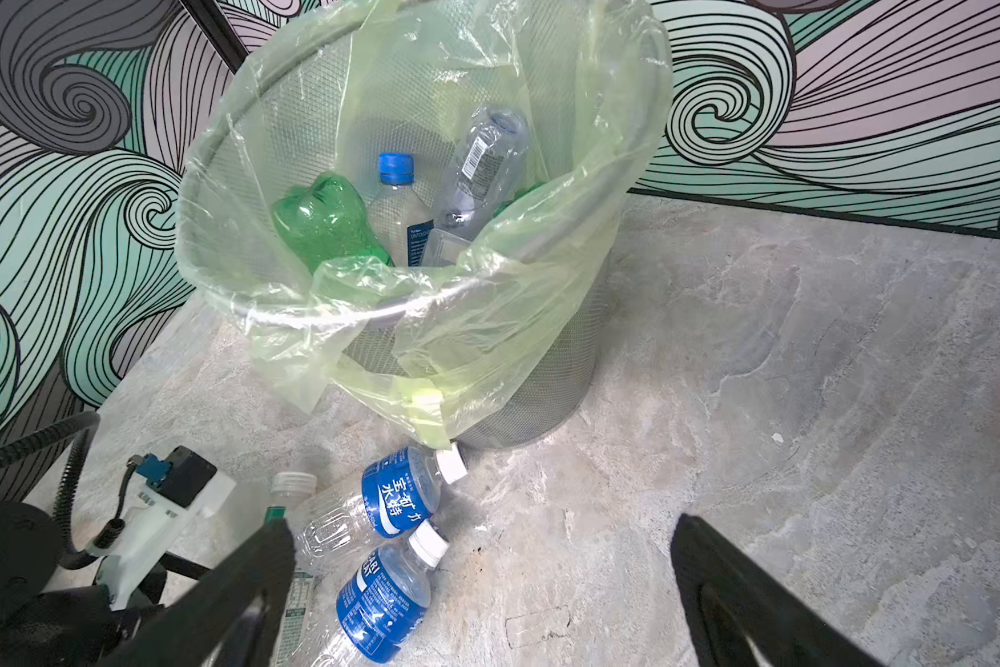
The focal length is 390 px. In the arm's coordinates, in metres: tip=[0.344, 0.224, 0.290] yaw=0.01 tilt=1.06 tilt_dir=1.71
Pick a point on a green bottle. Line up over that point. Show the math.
Green bottle: pixel (326, 219)
Where the gripper would land: (551, 575)
Gap right in the picture: about -0.120 m
Gap up in the picture: about 0.194 m
Picture right, in the arm's axes = (cos(yaw), sin(yaw)) = (cos(0.01), sin(0.01)) = (1.000, 0.010)
Picture up, in the arm's axes = (-sin(yaw), cos(yaw)) = (-0.010, 1.000)
Move = gap right * picture right + gap up * picture up = -0.120 * (1.000, 0.010) + 0.194 * (-0.010, 1.000) = (-0.122, 0.193) m
Goal = tip + move = (0.344, 0.224) + (-0.122, 0.193) = (0.222, 0.417) m
Distance to move = sqrt((-0.122)^2 + 0.193^2) = 0.228 m
Lined up to begin with (within 0.02 m)? 0.228 >= 0.02, so no
